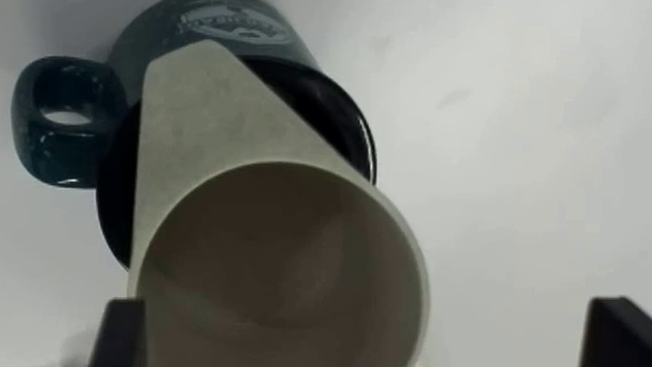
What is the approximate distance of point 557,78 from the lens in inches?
16.55

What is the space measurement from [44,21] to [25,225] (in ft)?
0.35

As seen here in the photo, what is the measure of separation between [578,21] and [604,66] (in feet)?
0.10

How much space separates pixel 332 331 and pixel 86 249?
0.621 feet

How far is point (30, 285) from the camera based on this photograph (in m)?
0.40

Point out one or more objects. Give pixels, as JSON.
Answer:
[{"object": "dark green mug", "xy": [156, 40]}]

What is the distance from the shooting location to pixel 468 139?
1.397 ft

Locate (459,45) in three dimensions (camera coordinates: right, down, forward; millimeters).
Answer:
(61, -64, 396)

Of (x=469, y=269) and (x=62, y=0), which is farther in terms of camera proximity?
(x=469, y=269)

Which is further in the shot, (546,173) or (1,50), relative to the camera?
(546,173)

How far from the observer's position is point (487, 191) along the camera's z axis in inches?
17.57

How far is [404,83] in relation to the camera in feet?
1.31

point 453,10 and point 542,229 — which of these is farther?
point 542,229

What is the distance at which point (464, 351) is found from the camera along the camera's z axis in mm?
508

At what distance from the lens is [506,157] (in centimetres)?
43.8

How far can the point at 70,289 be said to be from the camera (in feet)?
1.35

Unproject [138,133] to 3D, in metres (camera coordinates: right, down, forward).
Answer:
(-0.058, -0.016, 0.249)

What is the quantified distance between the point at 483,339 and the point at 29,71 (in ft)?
1.04
